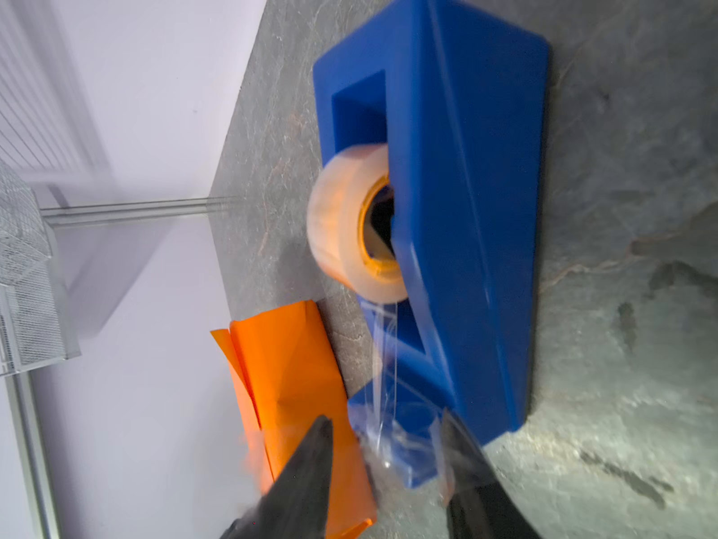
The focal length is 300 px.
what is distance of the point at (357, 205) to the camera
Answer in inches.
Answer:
3.4
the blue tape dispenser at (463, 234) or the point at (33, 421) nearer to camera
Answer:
blue tape dispenser at (463, 234)
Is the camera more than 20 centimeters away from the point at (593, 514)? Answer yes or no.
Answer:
No.
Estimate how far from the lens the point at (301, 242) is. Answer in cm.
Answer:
32.7
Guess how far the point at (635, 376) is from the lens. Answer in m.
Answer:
0.098
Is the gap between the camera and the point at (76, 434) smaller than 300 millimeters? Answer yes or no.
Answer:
No.
